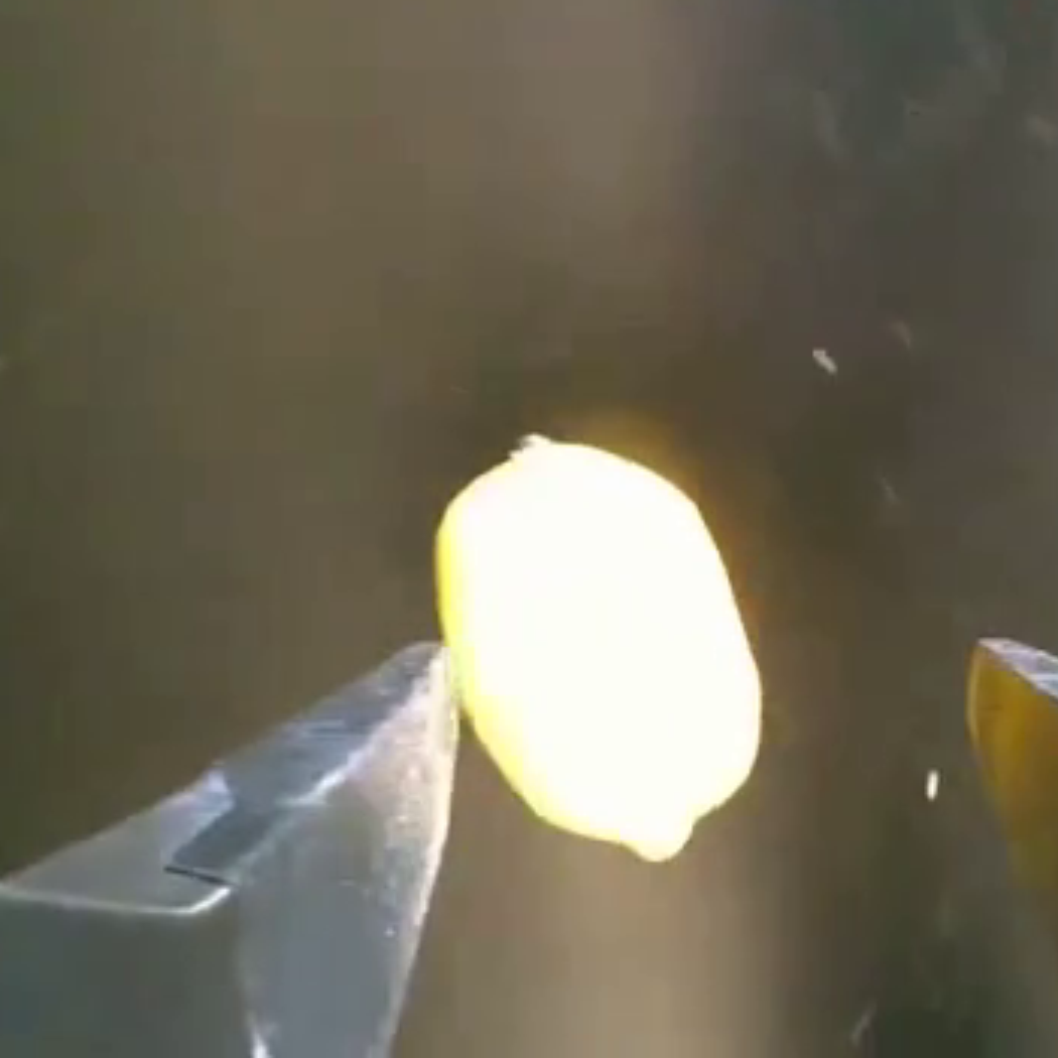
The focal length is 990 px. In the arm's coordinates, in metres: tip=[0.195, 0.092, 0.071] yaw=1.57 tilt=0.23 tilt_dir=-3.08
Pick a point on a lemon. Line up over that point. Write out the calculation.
Lemon: pixel (597, 642)
Where the gripper would land: (712, 597)
Error right in the image ~ -0.018 m
Error up in the image ~ -0.006 m
Image right, in the arm's axes = (cos(yaw), sin(yaw)) = (cos(1.57), sin(1.57)) = (0.001, 1.000)
Image up, in the arm's axes = (-sin(yaw), cos(yaw)) = (-1.000, 0.001)
Move = error right * image right + error up * image up = -0.018 * (0.001, 1.000) + (-0.006) * (-1.000, 0.001) = (0.006, -0.018) m
New position = tip + move = (0.195, 0.092) + (0.006, -0.018) = (0.201, 0.074) m
Length of the move = sqrt(0.006**2 + (-0.018)**2) = 0.019 m
Lined up before the move (within 0.02 m)? 0.019 < 0.02, so yes
